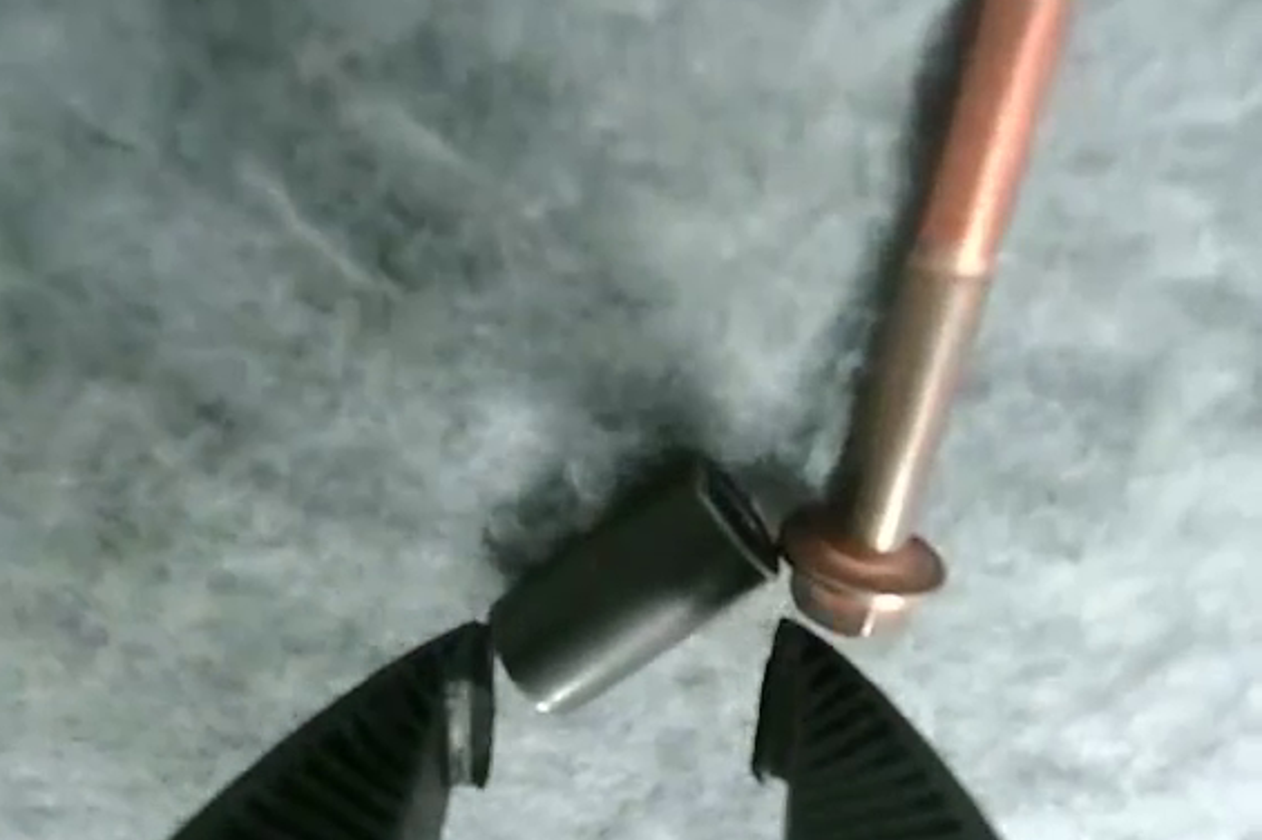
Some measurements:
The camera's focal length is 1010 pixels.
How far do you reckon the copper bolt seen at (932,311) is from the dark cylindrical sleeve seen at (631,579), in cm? 4.6 cm
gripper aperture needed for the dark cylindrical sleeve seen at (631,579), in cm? 1.7 cm
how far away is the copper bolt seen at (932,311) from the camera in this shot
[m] 0.110 m
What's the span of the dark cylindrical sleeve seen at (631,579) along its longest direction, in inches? 1.5 in
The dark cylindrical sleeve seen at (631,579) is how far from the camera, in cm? 12.3 cm
